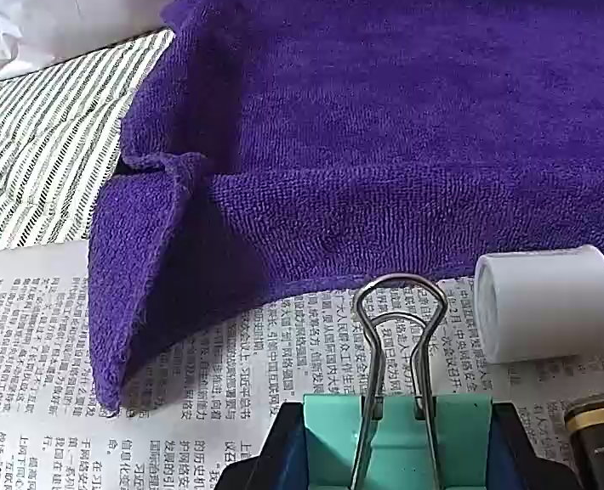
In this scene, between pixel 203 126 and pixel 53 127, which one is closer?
pixel 203 126

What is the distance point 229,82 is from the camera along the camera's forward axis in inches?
8.91

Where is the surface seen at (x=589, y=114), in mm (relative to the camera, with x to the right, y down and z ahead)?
(122, -60, 197)

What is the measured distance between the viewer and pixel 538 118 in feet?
0.644

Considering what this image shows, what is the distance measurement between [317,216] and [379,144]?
0.225ft

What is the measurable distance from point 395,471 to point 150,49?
28.4 cm

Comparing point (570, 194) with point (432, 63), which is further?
point (432, 63)

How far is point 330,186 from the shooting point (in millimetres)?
131

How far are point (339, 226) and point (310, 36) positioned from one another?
0.169m

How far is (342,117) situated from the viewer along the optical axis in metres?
0.208

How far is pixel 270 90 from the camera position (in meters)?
0.231

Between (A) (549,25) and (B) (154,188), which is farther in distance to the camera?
(A) (549,25)

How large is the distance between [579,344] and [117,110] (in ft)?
0.758

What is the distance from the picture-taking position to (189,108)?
188 millimetres

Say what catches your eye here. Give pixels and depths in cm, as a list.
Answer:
- newspaper (13, 376): 14.2 cm
- stiff teal metal binder clip (396, 447): 10.3 cm

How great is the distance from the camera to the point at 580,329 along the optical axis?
110mm

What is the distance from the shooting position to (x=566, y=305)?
4.33 inches

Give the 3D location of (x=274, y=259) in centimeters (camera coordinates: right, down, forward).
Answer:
(-0.8, 0.4, 14.4)
